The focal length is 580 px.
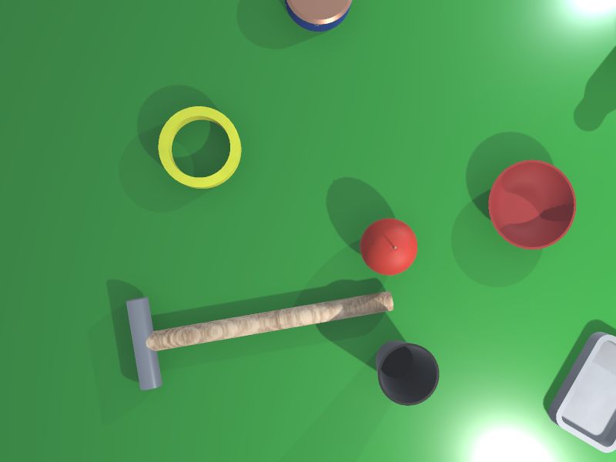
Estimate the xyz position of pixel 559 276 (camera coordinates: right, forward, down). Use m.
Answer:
(0.329, 0.756, 0.059)

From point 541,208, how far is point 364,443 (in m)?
0.382

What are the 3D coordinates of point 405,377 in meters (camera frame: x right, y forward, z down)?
(0.124, 0.734, 0.187)

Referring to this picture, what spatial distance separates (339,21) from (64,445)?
635 mm

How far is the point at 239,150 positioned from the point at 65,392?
1.226ft

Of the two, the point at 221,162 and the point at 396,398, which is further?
the point at 221,162

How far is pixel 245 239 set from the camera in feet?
2.411

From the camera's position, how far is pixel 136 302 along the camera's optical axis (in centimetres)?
70.1

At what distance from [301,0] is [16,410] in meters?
0.618

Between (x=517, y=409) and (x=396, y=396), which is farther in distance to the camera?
(x=517, y=409)

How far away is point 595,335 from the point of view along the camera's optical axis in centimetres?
75.0

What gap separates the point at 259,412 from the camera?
0.735 meters

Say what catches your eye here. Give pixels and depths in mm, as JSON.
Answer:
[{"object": "bowl", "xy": [532, 204], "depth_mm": 750}, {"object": "tray", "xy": [590, 395], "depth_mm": 754}, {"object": "hammer", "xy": [235, 327], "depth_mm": 708}]

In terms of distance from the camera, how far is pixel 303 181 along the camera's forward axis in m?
0.739

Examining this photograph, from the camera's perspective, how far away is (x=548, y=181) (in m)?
0.740

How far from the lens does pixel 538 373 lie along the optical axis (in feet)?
2.473

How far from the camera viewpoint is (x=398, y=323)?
74.5 cm
